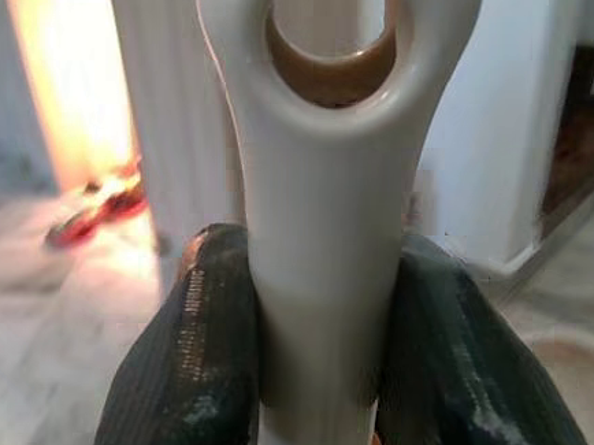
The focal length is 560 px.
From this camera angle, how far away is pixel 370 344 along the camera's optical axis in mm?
80

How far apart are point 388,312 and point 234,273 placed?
0.074 ft

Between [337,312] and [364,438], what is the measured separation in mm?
32

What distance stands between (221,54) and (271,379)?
46mm

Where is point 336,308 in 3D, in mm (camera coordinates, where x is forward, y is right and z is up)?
(72, 5, -11)

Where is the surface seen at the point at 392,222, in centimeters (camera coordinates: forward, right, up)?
(7.3, 1.2, 0.0)

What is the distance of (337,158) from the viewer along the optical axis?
6.4 centimetres

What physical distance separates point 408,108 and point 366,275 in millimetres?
21

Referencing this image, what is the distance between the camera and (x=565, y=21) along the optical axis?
1034 mm

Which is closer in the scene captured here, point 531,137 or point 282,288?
point 282,288

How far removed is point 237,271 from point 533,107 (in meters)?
1.117

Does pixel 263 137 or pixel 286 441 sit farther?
pixel 286 441

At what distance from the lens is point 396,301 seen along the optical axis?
0.255ft

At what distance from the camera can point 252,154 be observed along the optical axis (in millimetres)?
70

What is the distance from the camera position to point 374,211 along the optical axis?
7.0cm

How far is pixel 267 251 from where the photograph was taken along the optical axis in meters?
0.071

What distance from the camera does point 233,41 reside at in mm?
62

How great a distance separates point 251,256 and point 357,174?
1.9cm

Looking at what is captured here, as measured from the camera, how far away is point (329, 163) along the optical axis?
64mm

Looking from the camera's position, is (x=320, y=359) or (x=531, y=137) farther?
(x=531, y=137)

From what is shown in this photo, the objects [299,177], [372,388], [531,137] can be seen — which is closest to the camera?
[299,177]

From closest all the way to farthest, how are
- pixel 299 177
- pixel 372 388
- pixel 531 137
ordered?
1. pixel 299 177
2. pixel 372 388
3. pixel 531 137

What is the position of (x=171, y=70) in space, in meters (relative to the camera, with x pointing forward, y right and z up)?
(1.115, -0.254, 0.308)
